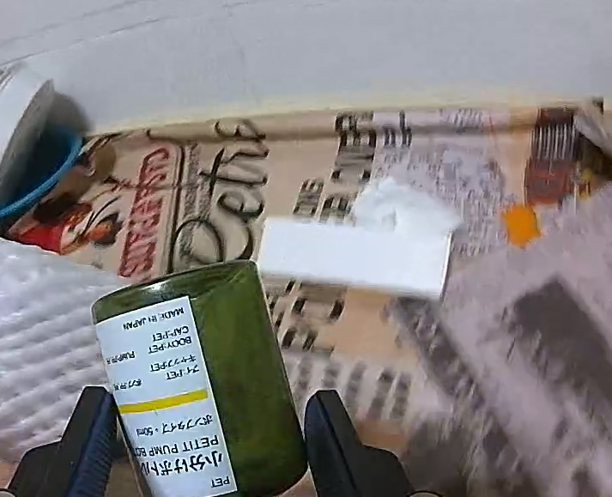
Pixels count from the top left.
<question>What's the range from the camera to the point at (x=387, y=418)? (Unit: m)</question>
<answer>0.340</answer>
<question>What's the range from the camera to the point at (x=463, y=469)? (Unit: m)</question>
<answer>0.303</answer>
<question>What's the range from the camera to the point at (x=508, y=19)? (Unit: m)</question>
<answer>0.476</answer>
<question>What's the range from the camera to the point at (x=532, y=213)? (Unit: m)</question>
<answer>0.452</answer>
<question>What's the range from the camera to the point at (x=283, y=111)? (Unit: m)</question>
<answer>0.585</answer>
<question>What's the range from the camera to the point at (x=60, y=366)? (Unit: m)</question>
<answer>0.160</answer>
